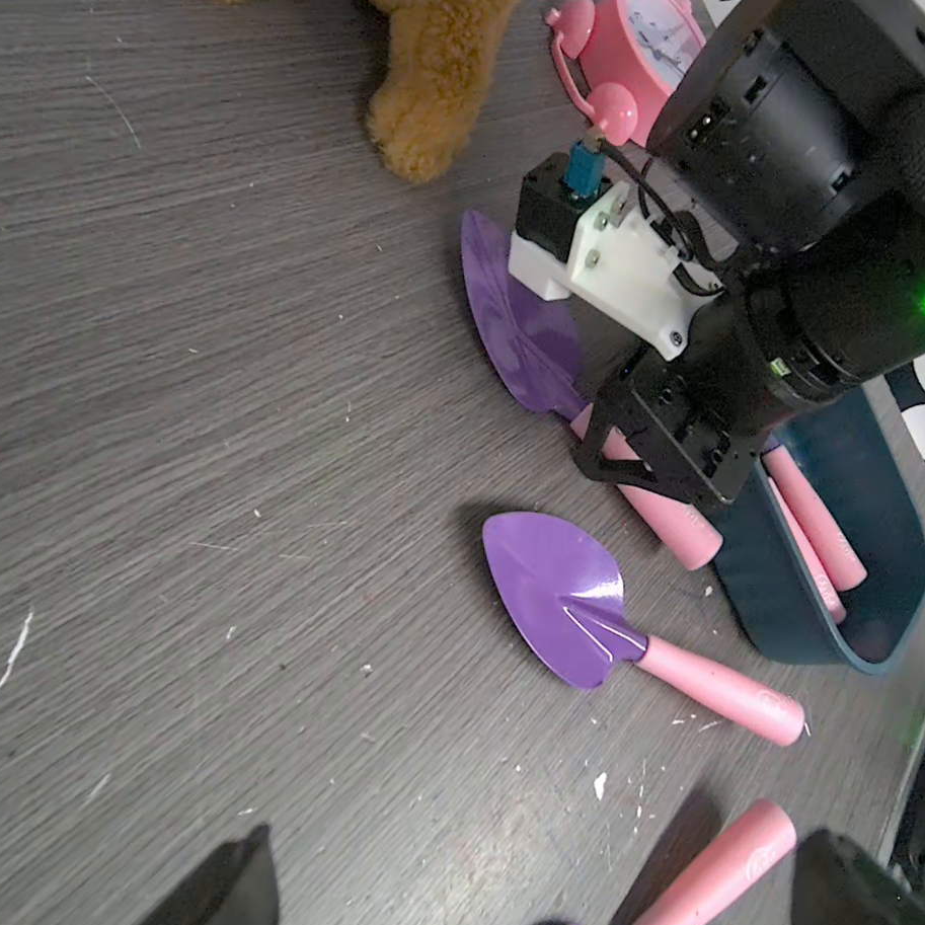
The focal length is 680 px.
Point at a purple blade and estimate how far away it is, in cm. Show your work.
Pixel: (528, 330)
Opposite edges: (475, 211), (566, 419)
Span in the image = sqrt((566 - 475)**2 + (419 - 211)**2) = 227 px
Actual span ~ 11.4 cm
Distance from the camera = focal length * actual span / span in the image = 680 * 11.4 / 227 = 34.1 cm
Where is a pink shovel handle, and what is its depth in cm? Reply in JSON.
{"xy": [758, 837], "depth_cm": 33.4}
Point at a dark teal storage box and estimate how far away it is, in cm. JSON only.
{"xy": [839, 445], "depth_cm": 48.0}
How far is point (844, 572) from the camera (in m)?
0.45
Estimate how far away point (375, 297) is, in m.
0.32
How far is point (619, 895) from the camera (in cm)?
31.7
